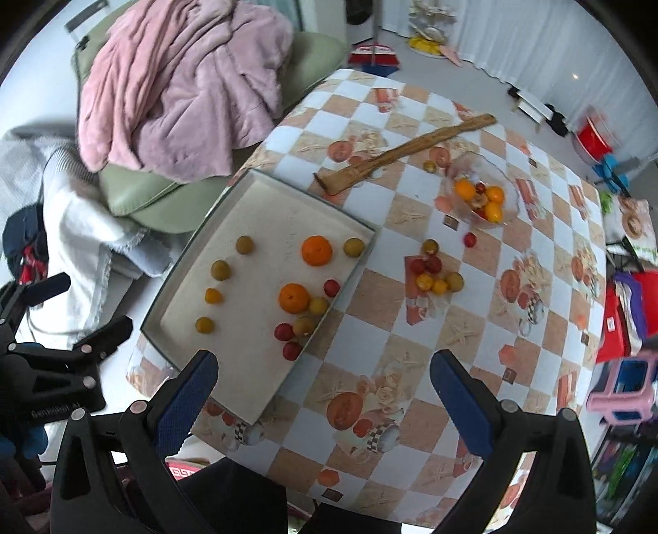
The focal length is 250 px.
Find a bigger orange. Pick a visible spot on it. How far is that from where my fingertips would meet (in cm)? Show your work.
Where the fingertips would meet: pixel (324, 350), depth ≈ 12.9 cm
Bigger orange: pixel (316, 249), depth ≈ 30.5 cm
Ahead = object depth - fingertip depth = 30.5 - 12.9 = 17.6 cm
Right of the fingertips ≈ -0.9 cm
Down from the fingertips ≈ -7.4 cm
Straight-line distance = sqrt(ahead^2 + right^2 + down^2) = sqrt(17.6^2 + (-0.9)^2 + (-7.4)^2) = 19.1 cm
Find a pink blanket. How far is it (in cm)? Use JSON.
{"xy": [181, 88], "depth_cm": 43.8}
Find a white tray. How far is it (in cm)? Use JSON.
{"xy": [263, 208], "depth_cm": 35.4}
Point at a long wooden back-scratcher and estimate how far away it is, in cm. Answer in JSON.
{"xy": [344, 178], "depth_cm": 36.2}
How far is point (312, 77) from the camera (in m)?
0.639
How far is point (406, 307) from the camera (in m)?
0.315
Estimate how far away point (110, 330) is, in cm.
11.6
